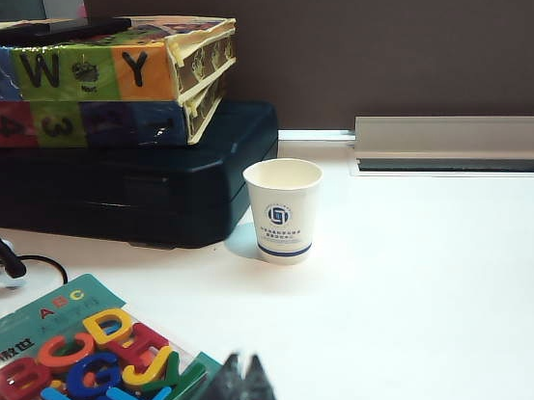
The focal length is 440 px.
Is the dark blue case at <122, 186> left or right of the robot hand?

Left

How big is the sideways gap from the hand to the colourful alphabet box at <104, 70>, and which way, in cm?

16.3 centimetres to the left

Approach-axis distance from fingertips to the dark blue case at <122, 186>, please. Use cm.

~31.6 centimetres

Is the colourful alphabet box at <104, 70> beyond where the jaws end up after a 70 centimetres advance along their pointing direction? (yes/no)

No

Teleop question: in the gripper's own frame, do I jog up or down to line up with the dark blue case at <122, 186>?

Down

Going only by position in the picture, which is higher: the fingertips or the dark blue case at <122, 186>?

The dark blue case at <122, 186>

